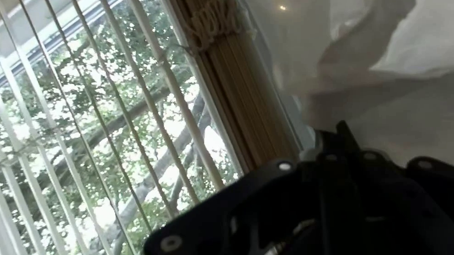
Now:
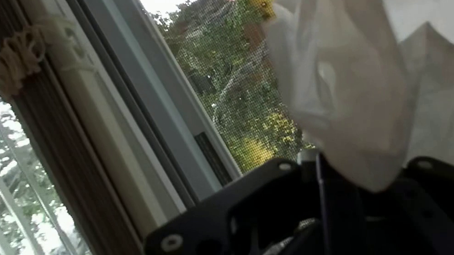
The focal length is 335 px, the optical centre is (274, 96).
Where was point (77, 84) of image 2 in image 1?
[259, 43]
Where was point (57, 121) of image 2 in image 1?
[239, 72]
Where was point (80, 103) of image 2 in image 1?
[259, 59]
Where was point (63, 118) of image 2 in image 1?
[245, 70]
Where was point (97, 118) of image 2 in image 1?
[270, 73]
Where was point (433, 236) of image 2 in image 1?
on the gripper
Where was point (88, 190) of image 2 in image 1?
[259, 133]
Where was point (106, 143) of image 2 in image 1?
[275, 96]
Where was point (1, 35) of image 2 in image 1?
[198, 0]
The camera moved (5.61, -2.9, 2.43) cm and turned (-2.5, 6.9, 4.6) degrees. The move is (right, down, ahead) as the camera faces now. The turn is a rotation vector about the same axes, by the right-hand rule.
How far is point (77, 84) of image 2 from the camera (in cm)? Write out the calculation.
Same point in image 1: (259, 43)
Lens distortion: small
Without the rotation = (259, 43) rotated by (2.5, -6.9, -4.6) degrees = (213, 30)
Parallax in x = 213 − 77 = 136 px
Pixels from centre = 213 − 274 = -61 px
Depth = (focal length × move right − pixels from centre × move ahead) ÷ parallax = (335 × 5.61 − (-61) × 2.43) ÷ 136 = (1879.35 − (-148.23)) ÷ 136 = 2027.58 ÷ 136 = 14.9 cm
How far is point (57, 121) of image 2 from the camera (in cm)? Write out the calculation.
Same point in image 1: (239, 72)
Lens distortion: small
Without the rotation = (239, 72) rotated by (2.5, -6.9, -4.6) degrees = (195, 61)
Parallax in x = 195 − 57 = 138 px
Pixels from centre = 195 − 274 = -79 px
Depth = (focal length × move right − pixels from centre × move ahead) ÷ parallax = (335 × 5.61 − (-79) × 2.43) ÷ 138 = (1879.35 − (-191.97)) ÷ 138 = 2071.32 ÷ 138 = 15.0 cm
